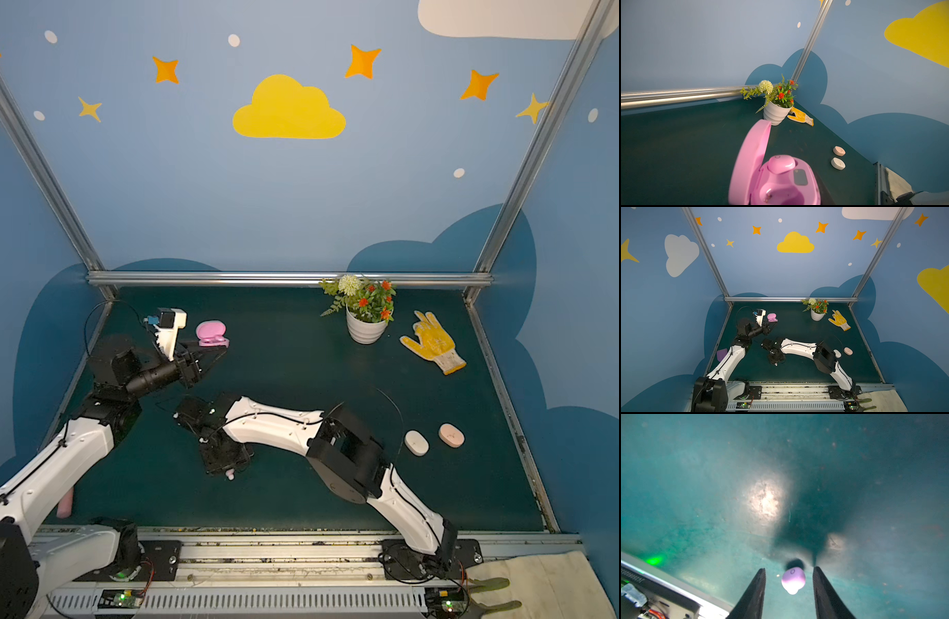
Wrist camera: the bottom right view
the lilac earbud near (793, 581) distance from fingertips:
10 mm
